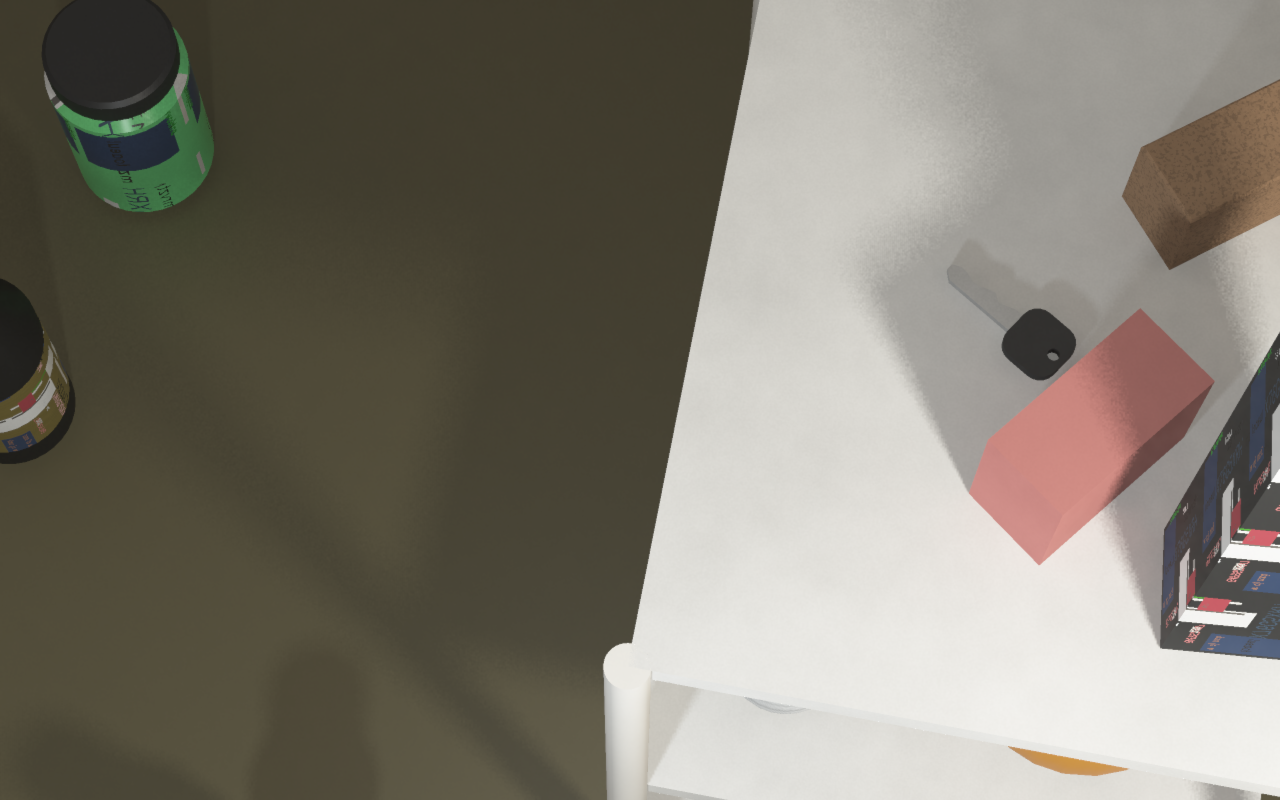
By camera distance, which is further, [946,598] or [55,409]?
[55,409]

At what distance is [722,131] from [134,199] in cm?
26.2

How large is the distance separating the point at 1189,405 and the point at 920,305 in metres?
0.100

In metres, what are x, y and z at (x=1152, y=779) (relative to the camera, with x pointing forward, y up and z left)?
(0.984, -0.133, -0.180)

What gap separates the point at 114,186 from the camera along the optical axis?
1208mm

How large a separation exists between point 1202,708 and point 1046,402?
0.346 feet

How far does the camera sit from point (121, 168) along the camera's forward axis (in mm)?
1189

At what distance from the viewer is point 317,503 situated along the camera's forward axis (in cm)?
119.0

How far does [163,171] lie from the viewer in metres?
1.200

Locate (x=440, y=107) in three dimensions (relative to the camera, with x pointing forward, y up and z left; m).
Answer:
(1.256, 0.131, 0.090)

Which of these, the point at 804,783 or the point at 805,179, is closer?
the point at 805,179

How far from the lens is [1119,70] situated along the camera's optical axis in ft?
2.987

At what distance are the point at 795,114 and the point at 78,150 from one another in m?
0.406

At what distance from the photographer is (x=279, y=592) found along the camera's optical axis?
3.857ft

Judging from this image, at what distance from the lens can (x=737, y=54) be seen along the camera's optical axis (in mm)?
1266

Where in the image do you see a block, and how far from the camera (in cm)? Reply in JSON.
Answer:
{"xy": [1089, 436], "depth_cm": 81.4}

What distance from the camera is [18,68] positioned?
126.2 centimetres

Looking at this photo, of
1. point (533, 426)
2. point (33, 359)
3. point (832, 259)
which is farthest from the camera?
point (533, 426)
